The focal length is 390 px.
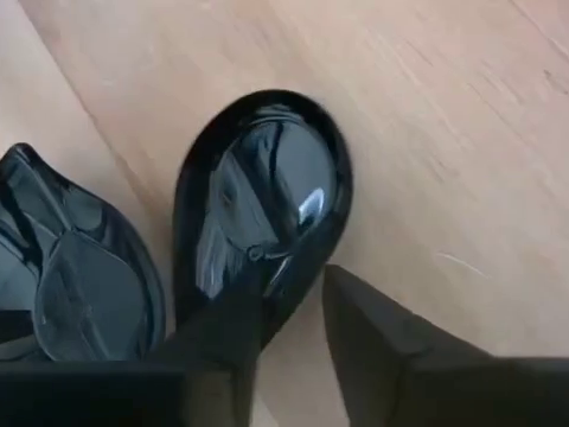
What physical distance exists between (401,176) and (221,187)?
0.049 metres

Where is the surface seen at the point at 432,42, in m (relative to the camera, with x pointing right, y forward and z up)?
(0.040, 0.107, 0.046)

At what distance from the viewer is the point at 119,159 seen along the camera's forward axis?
13.0 centimetres

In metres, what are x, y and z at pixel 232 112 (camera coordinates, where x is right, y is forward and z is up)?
(-0.015, 0.109, 0.029)

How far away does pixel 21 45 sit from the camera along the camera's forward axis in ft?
0.464

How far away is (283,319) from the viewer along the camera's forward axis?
0.100 meters

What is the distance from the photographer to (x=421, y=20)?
108mm

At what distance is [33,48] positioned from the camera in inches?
5.51

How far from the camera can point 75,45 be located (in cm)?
13.5

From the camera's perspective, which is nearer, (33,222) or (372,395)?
(372,395)

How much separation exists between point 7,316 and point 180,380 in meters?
0.100

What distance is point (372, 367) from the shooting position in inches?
2.87

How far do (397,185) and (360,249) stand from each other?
20 millimetres

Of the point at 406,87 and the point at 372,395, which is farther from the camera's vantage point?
the point at 406,87

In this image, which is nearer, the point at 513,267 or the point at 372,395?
the point at 372,395

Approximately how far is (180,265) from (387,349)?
0.059 m

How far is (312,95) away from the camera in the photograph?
114 millimetres

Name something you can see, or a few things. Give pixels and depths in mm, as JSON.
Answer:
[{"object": "teardrop plate", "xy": [267, 203], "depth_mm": 102}]
